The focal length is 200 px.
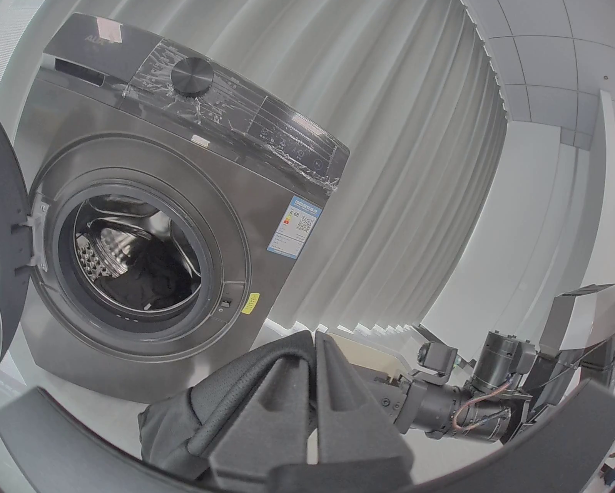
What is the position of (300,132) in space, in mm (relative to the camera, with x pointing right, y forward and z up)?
(-11, 294, 185)

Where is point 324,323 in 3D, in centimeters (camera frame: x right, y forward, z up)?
(11.0, 129.2, -51.0)

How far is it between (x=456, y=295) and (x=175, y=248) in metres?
2.518

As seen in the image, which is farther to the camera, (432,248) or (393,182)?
(432,248)

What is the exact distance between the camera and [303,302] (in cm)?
106.9

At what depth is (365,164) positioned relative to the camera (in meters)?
0.900

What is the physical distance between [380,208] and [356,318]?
81.3cm

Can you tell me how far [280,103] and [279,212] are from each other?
0.180 metres

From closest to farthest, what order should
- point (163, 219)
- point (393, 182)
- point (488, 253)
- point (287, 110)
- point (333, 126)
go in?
point (287, 110) → point (163, 219) → point (333, 126) → point (393, 182) → point (488, 253)

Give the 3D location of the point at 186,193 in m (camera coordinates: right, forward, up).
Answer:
(-0.186, 0.271, 0.078)

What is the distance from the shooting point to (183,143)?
233 mm

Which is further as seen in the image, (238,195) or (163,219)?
(163,219)

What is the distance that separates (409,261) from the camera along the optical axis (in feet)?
4.553

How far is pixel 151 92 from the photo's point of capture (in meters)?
0.176

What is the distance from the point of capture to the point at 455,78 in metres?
0.877

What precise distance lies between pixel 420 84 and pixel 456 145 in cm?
60.0

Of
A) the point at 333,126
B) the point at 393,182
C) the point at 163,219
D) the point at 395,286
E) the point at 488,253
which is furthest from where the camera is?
the point at 488,253

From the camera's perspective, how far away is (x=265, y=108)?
257 millimetres

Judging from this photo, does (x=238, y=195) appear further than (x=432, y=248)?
No

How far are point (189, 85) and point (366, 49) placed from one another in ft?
3.024

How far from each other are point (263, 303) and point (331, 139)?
347mm

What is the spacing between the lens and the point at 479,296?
1.703 metres

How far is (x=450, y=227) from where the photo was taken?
1534mm
